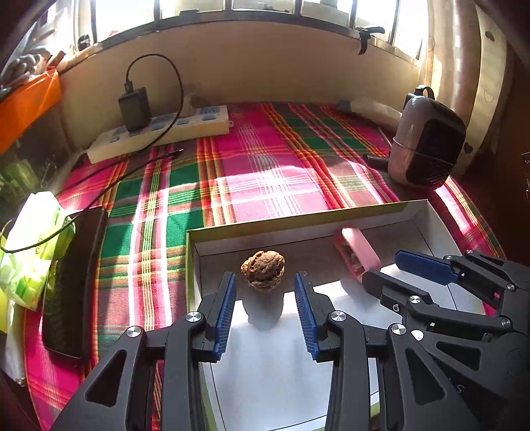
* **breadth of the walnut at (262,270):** 2.9 centimeters
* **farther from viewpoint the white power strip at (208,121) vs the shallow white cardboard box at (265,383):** the white power strip
